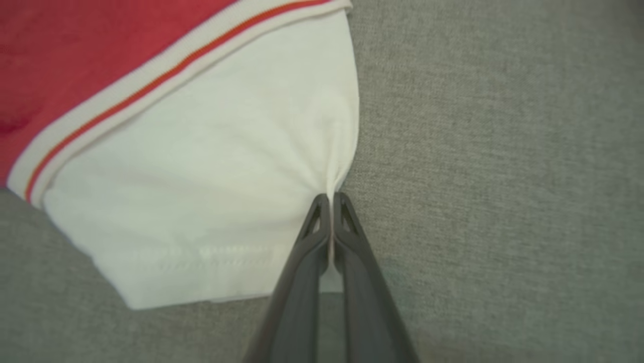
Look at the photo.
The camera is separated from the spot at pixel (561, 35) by 10.9 cm.
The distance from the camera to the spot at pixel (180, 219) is 9.2 cm.
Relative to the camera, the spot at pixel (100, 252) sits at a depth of 9.0 cm.
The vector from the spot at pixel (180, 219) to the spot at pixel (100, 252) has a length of 3.3 cm.
